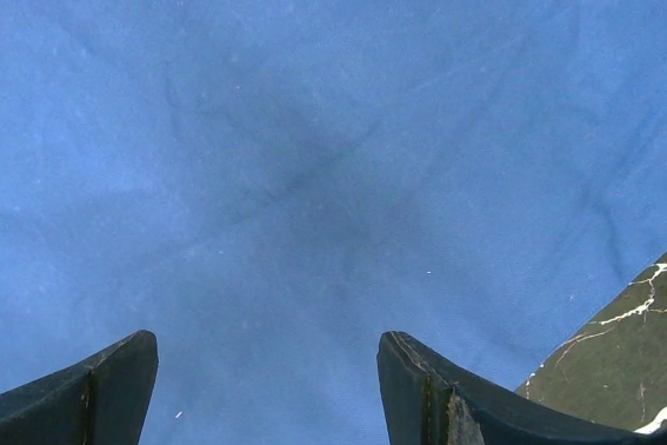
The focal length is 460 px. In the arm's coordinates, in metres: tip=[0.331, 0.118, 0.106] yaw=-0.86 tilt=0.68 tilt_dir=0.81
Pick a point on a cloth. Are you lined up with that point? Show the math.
Cloth: pixel (265, 183)
Spot straight below the gripper: (283, 287)
Error right in the picture ≈ -0.009 m
Error up in the picture ≈ 0.050 m
Picture right, in the arm's axes = (cos(yaw), sin(yaw)) = (cos(-0.86), sin(-0.86)) = (0.652, -0.758)
Picture up, in the arm's axes = (-sin(yaw), cos(yaw)) = (0.758, 0.652)
Move = error right × picture right + error up × picture up = -0.009 × (0.652, -0.758) + 0.050 × (0.758, 0.652) = (0.032, 0.039) m
Target = tip + move = (0.331, 0.118) + (0.032, 0.039) = (0.363, 0.157) m
Distance to move = √(0.032² + 0.039²) = 0.050 m
Lined up (within 0.02 m)? 0.050 ≥ 0.02, so no
